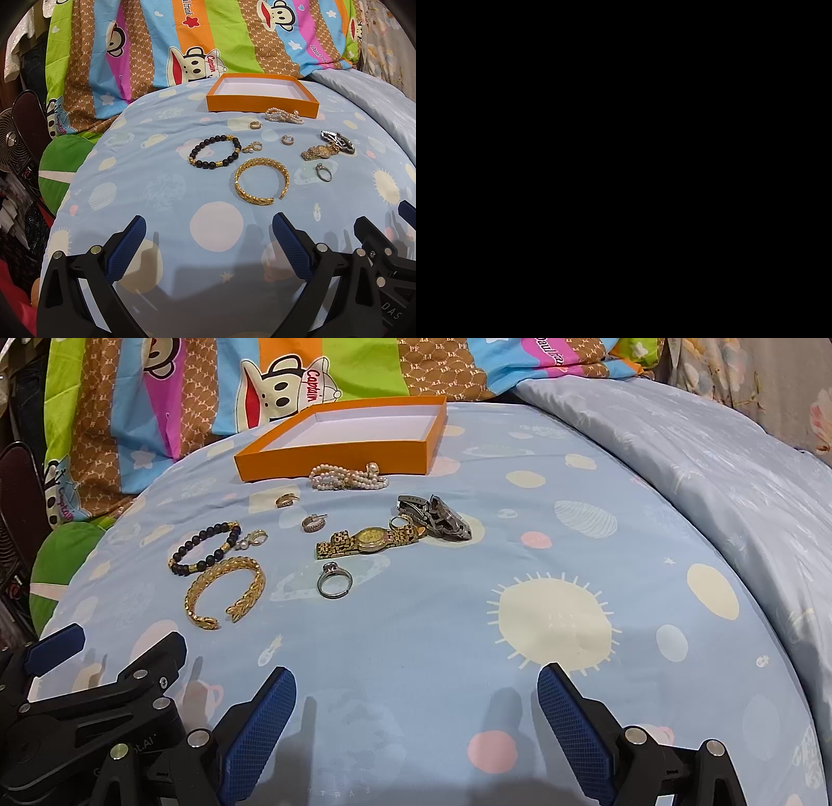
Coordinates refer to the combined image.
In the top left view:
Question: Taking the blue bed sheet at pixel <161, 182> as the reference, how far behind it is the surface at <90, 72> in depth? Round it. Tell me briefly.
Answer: Roughly 0.20 meters.

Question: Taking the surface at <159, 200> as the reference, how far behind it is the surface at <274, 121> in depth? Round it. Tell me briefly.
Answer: Roughly 0.08 meters.

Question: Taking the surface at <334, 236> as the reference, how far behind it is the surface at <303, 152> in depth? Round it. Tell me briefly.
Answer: Roughly 0.07 meters.

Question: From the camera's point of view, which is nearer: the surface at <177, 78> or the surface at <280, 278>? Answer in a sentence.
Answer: The surface at <280, 278> is nearer the lens.

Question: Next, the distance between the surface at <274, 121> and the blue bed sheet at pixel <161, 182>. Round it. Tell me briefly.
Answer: Straight line: 0.20 meters.

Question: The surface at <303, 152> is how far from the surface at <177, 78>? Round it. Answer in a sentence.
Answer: I'd say 0.50 meters.

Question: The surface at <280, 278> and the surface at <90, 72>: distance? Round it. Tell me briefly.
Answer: approx 0.70 meters

